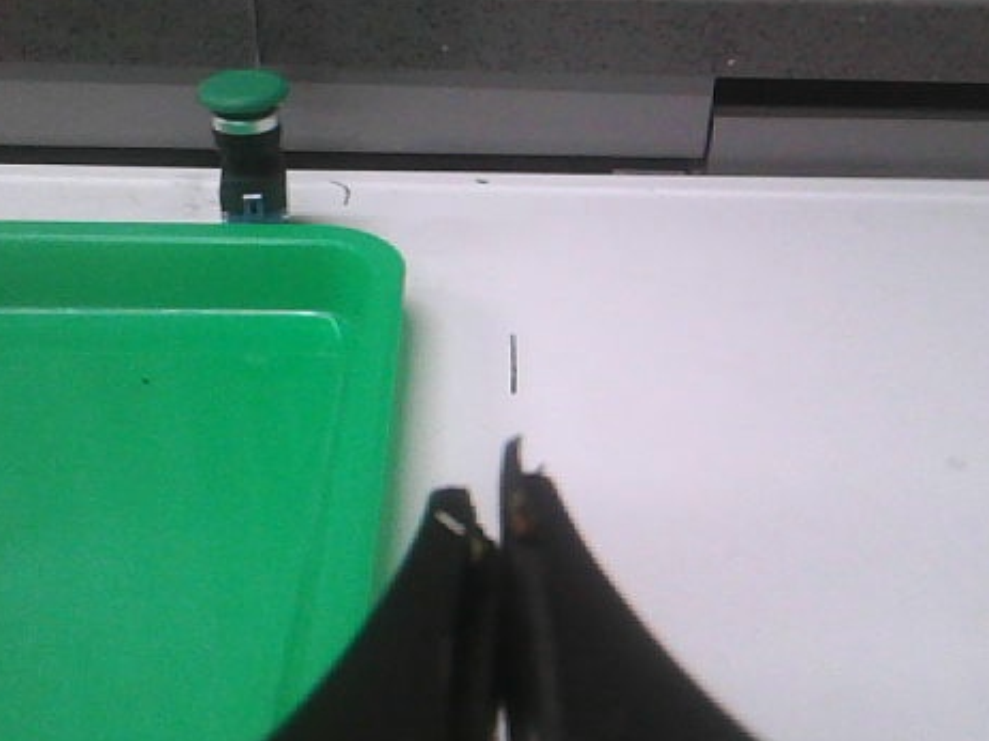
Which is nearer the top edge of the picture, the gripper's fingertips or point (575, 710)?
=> the gripper's fingertips
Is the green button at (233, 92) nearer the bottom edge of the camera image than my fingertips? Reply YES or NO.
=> NO
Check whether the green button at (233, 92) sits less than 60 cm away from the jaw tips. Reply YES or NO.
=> YES
